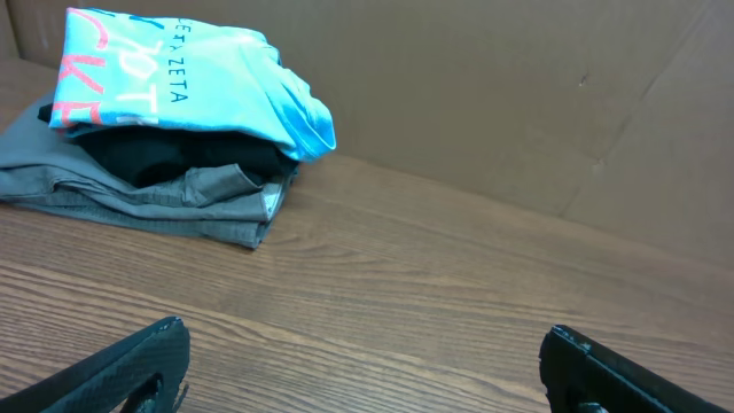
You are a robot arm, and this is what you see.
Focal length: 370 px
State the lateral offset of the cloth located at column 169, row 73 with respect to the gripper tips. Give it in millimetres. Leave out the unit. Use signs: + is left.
184
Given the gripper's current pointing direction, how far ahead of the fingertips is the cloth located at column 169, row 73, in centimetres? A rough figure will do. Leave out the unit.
29
